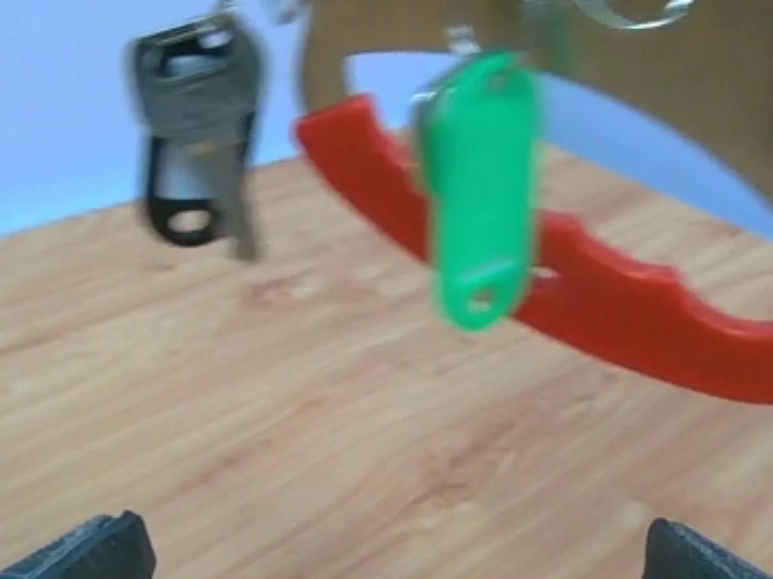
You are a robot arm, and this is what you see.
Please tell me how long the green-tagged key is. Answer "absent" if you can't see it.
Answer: 44 mm
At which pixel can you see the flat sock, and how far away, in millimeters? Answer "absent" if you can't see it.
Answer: absent
